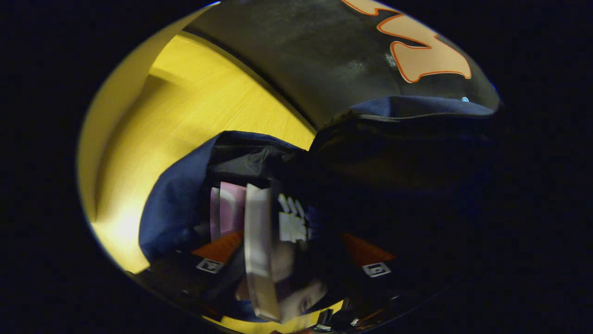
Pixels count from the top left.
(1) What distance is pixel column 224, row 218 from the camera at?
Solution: 10.8 centimetres or so.
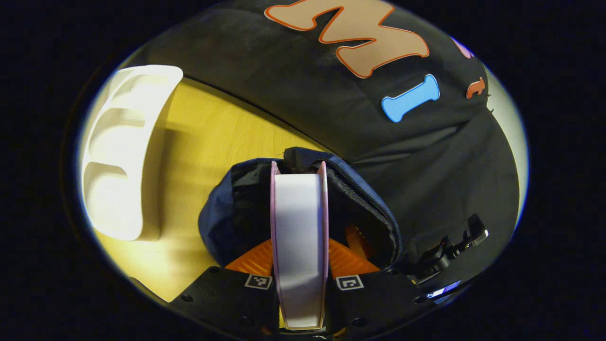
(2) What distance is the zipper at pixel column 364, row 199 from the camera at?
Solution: 11.2 centimetres or so.
